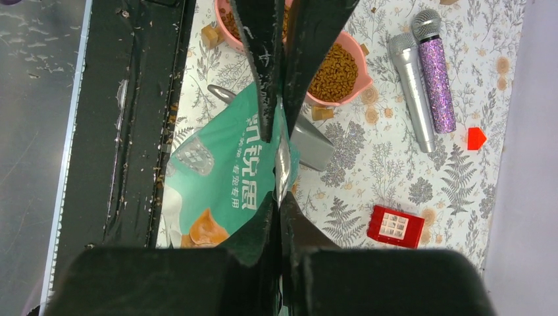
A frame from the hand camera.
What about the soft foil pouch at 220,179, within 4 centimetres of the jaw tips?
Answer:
no
